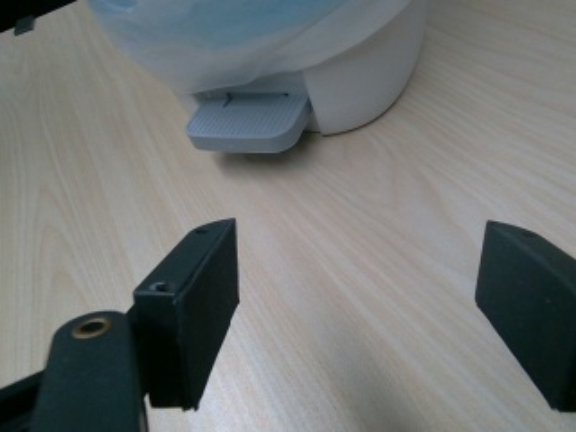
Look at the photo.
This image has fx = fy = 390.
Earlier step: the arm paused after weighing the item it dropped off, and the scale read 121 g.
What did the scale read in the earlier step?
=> 121 g
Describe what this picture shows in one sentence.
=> A black two-fingered gripper is open above a light wood-grain surface, with a pale pedal bin lined with a translucent plastic bag standing ahead of it.
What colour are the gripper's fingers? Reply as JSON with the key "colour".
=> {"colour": "black"}
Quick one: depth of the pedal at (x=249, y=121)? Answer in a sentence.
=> The distance between the lens and the pedal at (x=249, y=121) is 21.3cm.
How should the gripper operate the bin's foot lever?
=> Press down on it from above.
